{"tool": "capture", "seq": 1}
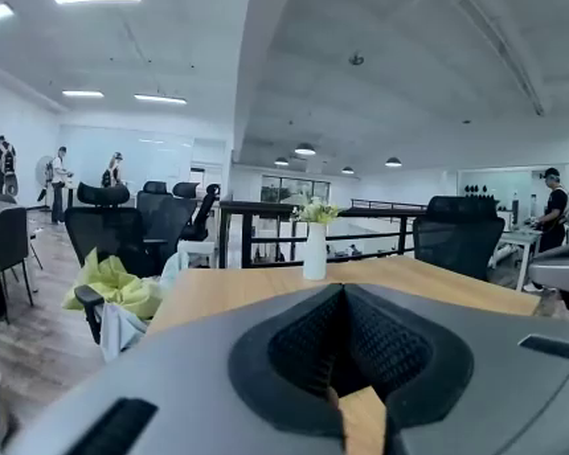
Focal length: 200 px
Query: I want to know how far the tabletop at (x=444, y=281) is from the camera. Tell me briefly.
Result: The depth is 27.5 inches.
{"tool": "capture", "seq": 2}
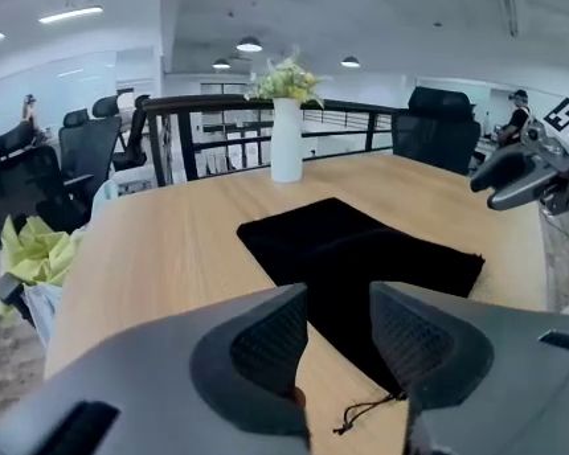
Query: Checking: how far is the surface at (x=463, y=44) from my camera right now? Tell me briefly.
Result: Approximately 81.7 inches.
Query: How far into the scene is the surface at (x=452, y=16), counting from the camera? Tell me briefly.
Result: It's roughly 65.4 inches from the lens.
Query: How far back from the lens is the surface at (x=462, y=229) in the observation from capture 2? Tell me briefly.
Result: The depth is 12.7 inches.
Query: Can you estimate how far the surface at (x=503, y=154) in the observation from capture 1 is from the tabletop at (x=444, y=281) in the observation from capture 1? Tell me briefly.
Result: I'd say 214.5 inches.
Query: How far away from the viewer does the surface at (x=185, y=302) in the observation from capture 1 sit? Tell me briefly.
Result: Depth: 23.7 inches.
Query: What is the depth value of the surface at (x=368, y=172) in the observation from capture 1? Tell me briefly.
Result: Somewhere near 240.1 inches.
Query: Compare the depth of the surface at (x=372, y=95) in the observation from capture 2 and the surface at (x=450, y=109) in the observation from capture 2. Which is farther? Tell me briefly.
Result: My answer is the surface at (x=372, y=95) in the observation from capture 2.
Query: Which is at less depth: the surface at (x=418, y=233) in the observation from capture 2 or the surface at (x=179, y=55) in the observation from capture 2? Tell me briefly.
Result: The surface at (x=418, y=233) in the observation from capture 2, I think.
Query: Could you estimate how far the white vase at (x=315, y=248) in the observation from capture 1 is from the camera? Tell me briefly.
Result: The depth is 31.6 inches.
